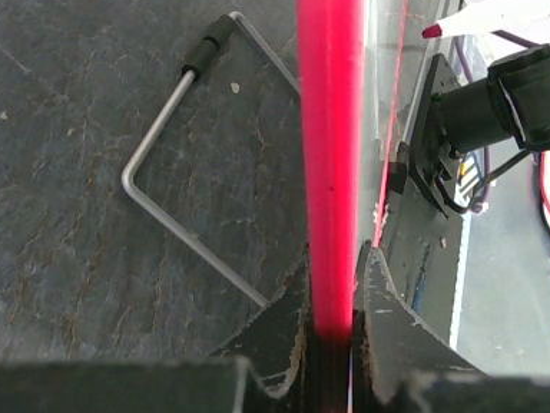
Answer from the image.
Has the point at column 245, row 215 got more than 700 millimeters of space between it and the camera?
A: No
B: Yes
A: No
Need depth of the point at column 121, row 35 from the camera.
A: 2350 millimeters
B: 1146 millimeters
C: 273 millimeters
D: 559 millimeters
C: 273 millimeters
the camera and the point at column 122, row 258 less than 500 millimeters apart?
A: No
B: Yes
B: Yes
